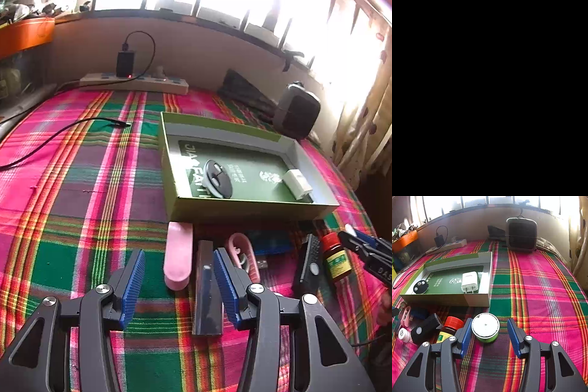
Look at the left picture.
Am I right that the dark flat bar seen at (206, 295) is closer to the camera than the black key fob seen at (217, 183), or not? (yes/no)
Yes.
Am I right that the pink clip seen at (243, 256) is closer to the camera than the white charger seen at (297, 184), or not? (yes/no)
Yes.
Am I right that the black remote seen at (310, 266) is closer to the camera than the power strip seen at (134, 84), or not? (yes/no)
Yes.
